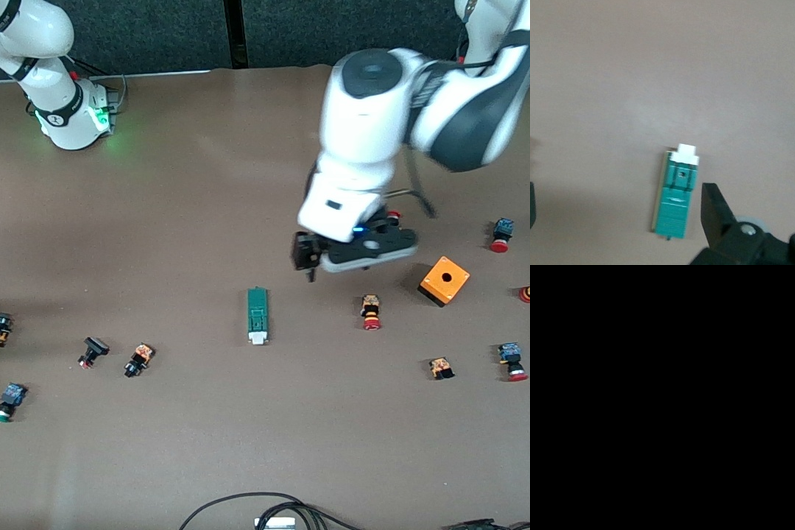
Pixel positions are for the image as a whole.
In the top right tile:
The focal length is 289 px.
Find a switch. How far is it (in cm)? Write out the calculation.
Pixel: (677, 193)
Opposite edges: (666, 237), (684, 144)
Size in the image = sqrt((684 - 666)**2 + (237 - 144)**2) = 95 px
Real size ~ 13.6 cm
Depth = focal length * real size / size in the image = 289 * 13.6 / 95 = 41.4 cm
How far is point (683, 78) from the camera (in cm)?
48.0
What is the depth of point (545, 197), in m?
0.430
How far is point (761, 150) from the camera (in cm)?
47.2
